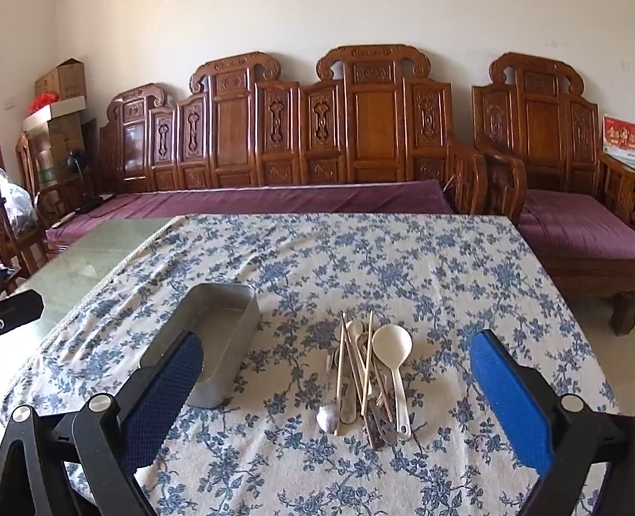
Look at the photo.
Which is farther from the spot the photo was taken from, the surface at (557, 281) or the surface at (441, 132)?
The surface at (441, 132).
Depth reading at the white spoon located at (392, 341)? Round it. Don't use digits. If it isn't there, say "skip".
Seventeen inches.
